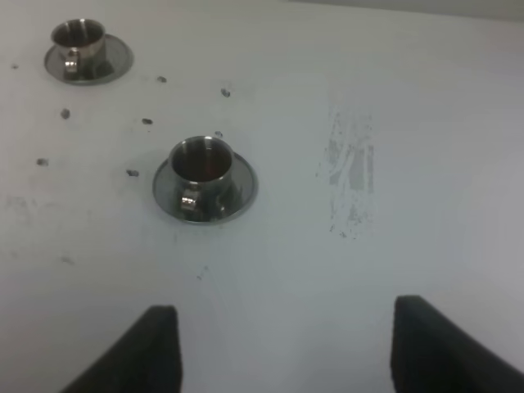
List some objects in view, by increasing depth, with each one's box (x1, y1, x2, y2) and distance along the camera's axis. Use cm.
1. metal cup: [168, 136, 234, 215]; 45.6 cm
2. metal saucer: [152, 153, 258, 224]; 45.7 cm
3. metal cup: [52, 19, 106, 79]; 57.5 cm
4. metal saucer: [44, 34, 133, 85]; 58.6 cm

